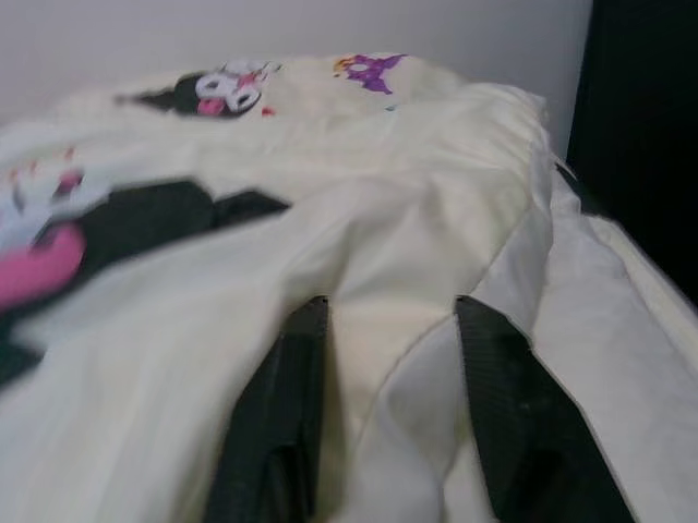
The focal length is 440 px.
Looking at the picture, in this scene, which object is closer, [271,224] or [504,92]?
[271,224]

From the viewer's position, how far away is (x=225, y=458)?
6.8 cm

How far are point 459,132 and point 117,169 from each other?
184mm

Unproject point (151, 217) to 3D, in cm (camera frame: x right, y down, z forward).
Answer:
(-7.8, -1.6, 17.2)

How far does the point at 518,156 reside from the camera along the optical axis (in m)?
0.206

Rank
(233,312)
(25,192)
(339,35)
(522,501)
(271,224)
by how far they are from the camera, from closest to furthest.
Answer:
(522,501) → (233,312) → (271,224) → (25,192) → (339,35)

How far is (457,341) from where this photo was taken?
110 mm

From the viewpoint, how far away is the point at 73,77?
824 mm

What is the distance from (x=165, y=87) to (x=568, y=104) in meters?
0.785

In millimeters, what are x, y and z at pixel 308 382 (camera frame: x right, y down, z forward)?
(-7, 22, 78)

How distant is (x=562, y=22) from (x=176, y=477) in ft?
3.301

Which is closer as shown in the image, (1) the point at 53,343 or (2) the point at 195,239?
(1) the point at 53,343

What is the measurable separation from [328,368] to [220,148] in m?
0.201

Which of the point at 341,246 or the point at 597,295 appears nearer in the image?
the point at 341,246

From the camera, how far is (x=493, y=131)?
0.225m

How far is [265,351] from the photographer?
0.095 m

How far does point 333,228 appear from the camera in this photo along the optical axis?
0.128 metres

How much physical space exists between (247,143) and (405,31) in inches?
26.61

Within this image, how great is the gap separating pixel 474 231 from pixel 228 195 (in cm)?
11.5

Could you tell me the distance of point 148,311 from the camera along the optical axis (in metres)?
0.117

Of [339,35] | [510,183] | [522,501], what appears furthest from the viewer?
[339,35]

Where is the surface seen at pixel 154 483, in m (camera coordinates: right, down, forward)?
(-0.034, 0.039, 0.077)

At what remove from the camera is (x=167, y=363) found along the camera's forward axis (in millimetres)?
99
